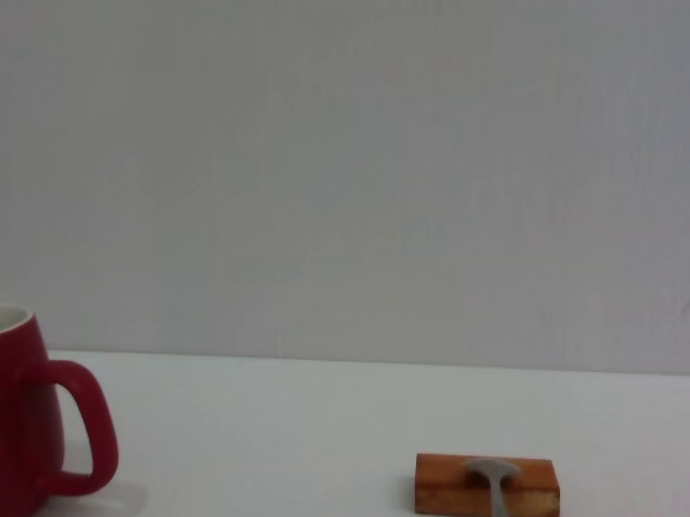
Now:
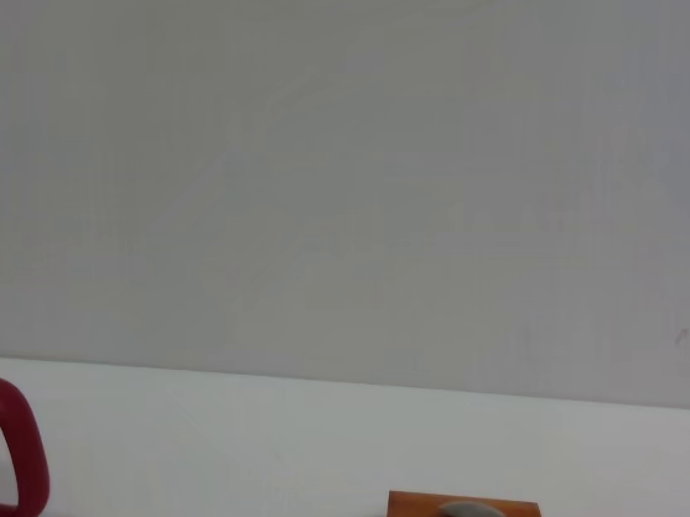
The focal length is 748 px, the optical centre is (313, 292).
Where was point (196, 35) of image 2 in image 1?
[223, 44]
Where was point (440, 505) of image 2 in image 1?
[462, 462]
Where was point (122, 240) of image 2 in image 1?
[160, 237]
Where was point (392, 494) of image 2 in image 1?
[419, 456]
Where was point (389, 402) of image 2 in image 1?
[414, 378]
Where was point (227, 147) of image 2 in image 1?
[255, 147]
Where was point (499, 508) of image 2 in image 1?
[516, 464]
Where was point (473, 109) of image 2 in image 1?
[483, 102]
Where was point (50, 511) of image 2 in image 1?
[116, 480]
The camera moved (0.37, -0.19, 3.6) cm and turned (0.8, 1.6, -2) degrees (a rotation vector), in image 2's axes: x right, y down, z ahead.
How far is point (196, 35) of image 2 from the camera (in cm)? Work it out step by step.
Same point in image 1: (223, 44)
Lens distortion: small
Without the rotation = (223, 44) rotated by (-0.8, -1.6, 2) degrees = (211, 51)
Parallax in y = 51 − 35 = 16 px
Pixels from centre = 51 − 292 = -241 px
Depth = (focal length × move down − pixels from centre × move ahead) / parallax = (748 × (-0.19) − (-241) × 3.6) / 16 = (-142.12 − (-867.6)) / 16 = 725.48 / 16 = 45.3 cm
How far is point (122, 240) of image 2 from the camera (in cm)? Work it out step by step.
Same point in image 1: (160, 237)
Lens distortion: small
Without the rotation = (160, 237) rotated by (-0.8, -1.6, 2) degrees = (140, 241)
Parallax in x = 140 − 122 = 18 px
Pixels from centre = 140 − 313 = -173 px
Depth = (focal length × move right − pixels from centre × move ahead) / parallax = (748 × 0.37 − (-173) × 3.6) / 18 = (276.76 − (-622.8)) / 18 = 899.56 / 18 = 50.0 cm
